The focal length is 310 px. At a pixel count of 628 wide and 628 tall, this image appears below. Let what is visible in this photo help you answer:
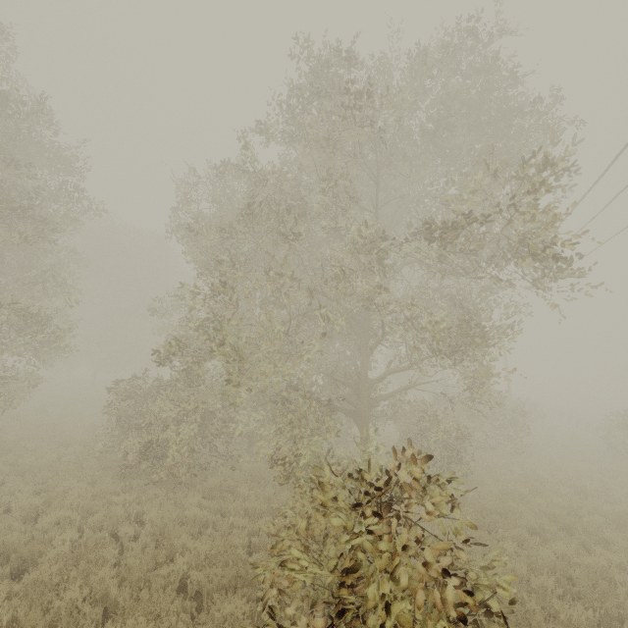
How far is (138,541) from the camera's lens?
24.0ft

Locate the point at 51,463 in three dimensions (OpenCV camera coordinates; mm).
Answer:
(-8980, 5119, 10742)

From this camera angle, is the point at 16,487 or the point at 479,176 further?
the point at 16,487

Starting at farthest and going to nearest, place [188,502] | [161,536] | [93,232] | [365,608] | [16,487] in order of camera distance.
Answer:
[93,232] > [16,487] > [188,502] > [161,536] > [365,608]

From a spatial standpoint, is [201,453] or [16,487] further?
[201,453]

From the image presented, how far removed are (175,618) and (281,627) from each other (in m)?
2.92

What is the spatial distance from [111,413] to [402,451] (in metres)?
12.2

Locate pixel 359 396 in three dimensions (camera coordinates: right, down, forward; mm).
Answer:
(1707, 3103, 11750)

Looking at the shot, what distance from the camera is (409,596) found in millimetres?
3137

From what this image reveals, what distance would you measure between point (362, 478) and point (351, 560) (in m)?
0.88

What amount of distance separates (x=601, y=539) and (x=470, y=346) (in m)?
6.63

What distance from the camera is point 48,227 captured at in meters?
10.6

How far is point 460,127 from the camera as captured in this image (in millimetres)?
9938

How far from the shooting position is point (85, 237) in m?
26.5

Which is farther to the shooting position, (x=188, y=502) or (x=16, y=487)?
(x=16, y=487)

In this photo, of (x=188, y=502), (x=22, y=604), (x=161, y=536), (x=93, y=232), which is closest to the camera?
(x=22, y=604)

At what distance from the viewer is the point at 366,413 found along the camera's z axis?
1145 centimetres

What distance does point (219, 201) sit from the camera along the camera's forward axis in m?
12.5

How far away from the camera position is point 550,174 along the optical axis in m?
6.05

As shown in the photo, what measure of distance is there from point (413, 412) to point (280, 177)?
10642 mm

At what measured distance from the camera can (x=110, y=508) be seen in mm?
7910

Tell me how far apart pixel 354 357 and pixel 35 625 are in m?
10.7

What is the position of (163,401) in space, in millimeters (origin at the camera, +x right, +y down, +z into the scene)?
(-5303, 3092, 11055)
